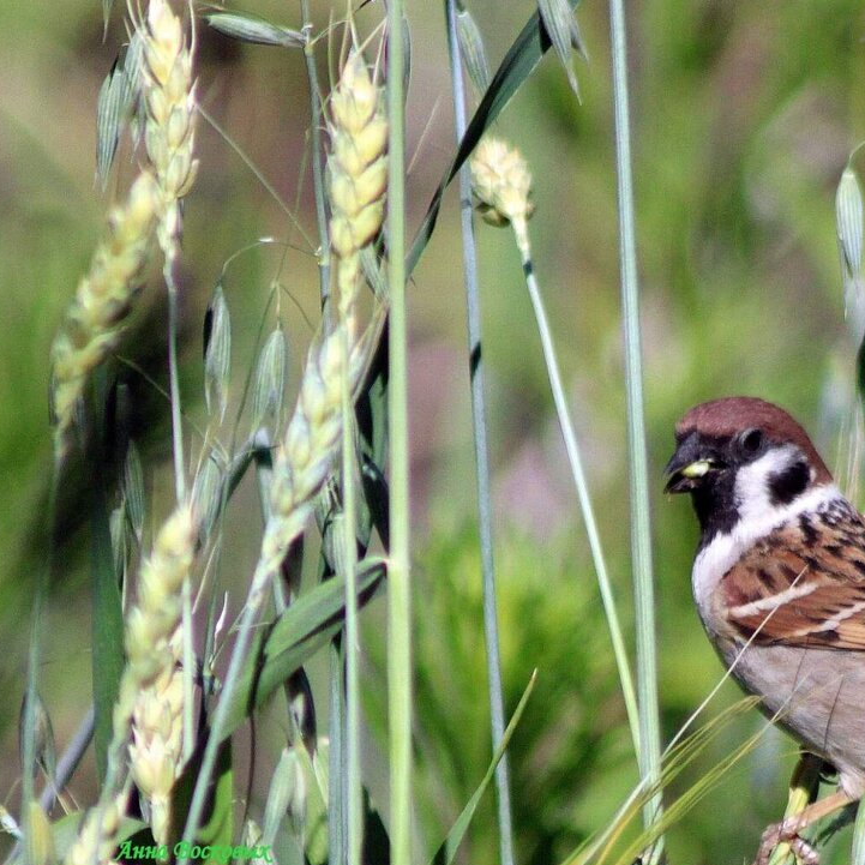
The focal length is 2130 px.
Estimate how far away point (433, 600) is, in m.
0.573
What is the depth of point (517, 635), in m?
0.575
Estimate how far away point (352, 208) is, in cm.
36.0
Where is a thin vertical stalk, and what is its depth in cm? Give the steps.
Pixel: (582, 496)
Edges: (522, 236), (642, 750)
Span in the image = √((642 - 522)² + (750 - 236)²) = 528 px
Physical span ≈ 10.7 cm
Depth = focal length × physical span / span in the image = 2130 × 10.7 / 528 = 43.2 cm
